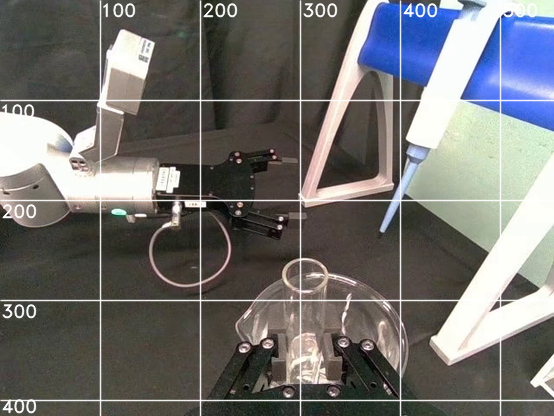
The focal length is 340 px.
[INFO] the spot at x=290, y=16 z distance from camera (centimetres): 68.8
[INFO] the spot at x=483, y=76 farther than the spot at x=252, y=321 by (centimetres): 9.0
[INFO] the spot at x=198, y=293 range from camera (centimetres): 37.6
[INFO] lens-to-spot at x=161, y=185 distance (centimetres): 33.2
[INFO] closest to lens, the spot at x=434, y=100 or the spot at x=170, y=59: spot at x=434, y=100
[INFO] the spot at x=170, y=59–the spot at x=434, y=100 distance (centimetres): 53.0
